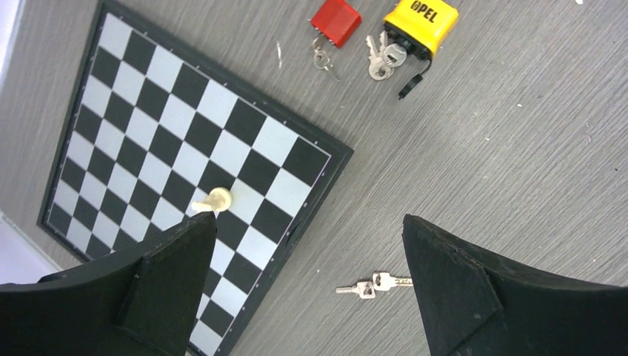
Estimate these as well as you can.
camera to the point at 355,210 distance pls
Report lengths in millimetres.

313 millimetres.

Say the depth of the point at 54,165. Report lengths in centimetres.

About 40.1 centimetres.

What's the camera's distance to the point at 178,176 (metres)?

The point at 178,176 sits about 0.344 metres away.

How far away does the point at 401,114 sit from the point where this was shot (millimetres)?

Roughly 285 millimetres.

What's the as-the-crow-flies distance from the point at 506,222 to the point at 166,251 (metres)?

My estimate is 0.275 metres.

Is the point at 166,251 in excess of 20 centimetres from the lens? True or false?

false

